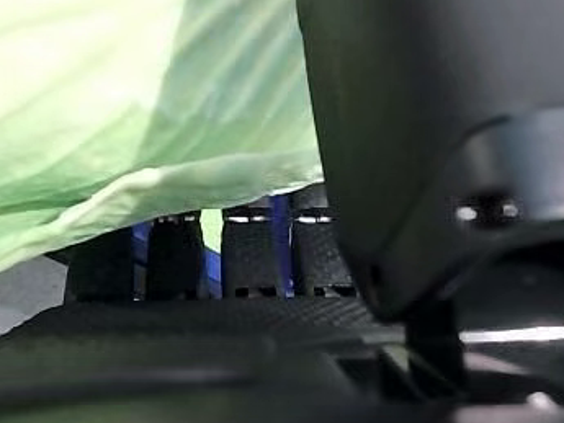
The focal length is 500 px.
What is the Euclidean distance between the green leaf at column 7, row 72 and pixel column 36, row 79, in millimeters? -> 6 mm
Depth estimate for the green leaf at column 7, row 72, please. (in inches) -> 3.6 in
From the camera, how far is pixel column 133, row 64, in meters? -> 0.099 m
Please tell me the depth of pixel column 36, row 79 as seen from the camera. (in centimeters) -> 9.4 cm
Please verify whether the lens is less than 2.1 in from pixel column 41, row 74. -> no
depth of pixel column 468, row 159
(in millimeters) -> 48 mm
